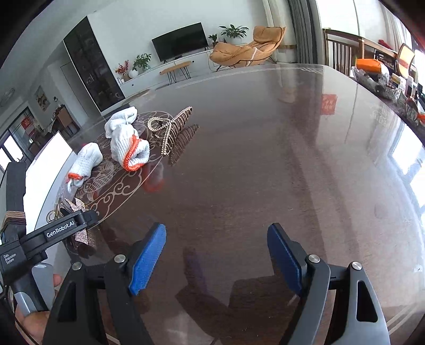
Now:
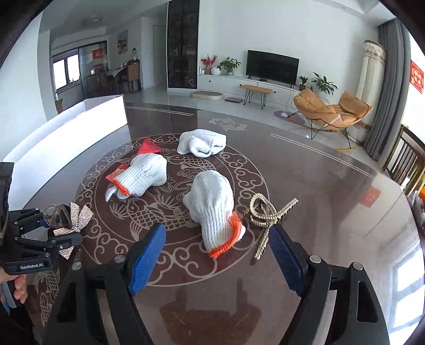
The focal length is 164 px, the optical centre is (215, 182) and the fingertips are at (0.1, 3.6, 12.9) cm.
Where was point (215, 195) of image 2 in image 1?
[118, 134]
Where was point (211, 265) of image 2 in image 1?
[137, 180]
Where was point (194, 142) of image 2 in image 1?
[112, 123]
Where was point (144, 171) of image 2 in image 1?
[83, 156]
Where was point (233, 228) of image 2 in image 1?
[132, 142]
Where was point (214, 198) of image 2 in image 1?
[118, 136]
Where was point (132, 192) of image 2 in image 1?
[81, 174]
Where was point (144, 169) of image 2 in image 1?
[83, 155]
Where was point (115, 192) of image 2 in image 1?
[72, 182]
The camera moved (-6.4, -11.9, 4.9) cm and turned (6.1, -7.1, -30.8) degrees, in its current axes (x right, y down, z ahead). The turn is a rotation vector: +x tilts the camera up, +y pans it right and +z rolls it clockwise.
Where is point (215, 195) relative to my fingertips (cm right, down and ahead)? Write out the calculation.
Same point in image 1: (118, 134)
Lens distortion: too large to triangulate
Estimated depth ≈ 17.8 cm
Right of the camera = (x - centre x) · depth / focal length = (215 - 215) · 17.8 / 164 = 0.0 cm
Down from the camera = (y - centre y) · depth / focal length = (195 - 182) · 17.8 / 164 = 1.4 cm
Offset = (right, down, depth) - fingertips = (0.0, 1.4, 17.8) - (0.1, 3.6, 12.9) = (-0.1, -2.2, 4.9) cm
Is that point where the fingertips would close? no
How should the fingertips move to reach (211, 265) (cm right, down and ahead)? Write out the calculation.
Same point in image 1: (137, 180)
Lens distortion: too large to triangulate
Estimated depth ≈ 16.4 cm
Right of the camera ≈ -0.4 cm
Down from the camera ≈ 9.2 cm
Offset = (right, down, depth) - fingertips = (-0.4, 9.2, 16.4) - (0.1, 3.6, 12.9) = (-0.5, 5.6, 3.5) cm
Is that point where the fingertips would close? no
